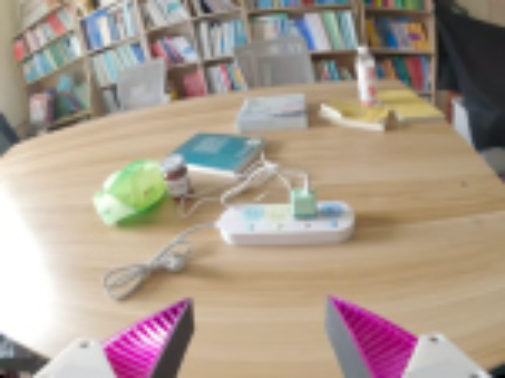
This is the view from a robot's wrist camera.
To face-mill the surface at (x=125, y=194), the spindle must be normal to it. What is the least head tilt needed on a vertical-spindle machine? Around 45°.
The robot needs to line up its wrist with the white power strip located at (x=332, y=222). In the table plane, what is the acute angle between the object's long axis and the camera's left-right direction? Around 5°.
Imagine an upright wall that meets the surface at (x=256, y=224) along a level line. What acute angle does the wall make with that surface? Around 86°.
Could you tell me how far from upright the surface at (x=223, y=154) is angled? Around 89°.
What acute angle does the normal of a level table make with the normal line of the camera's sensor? Around 55°.
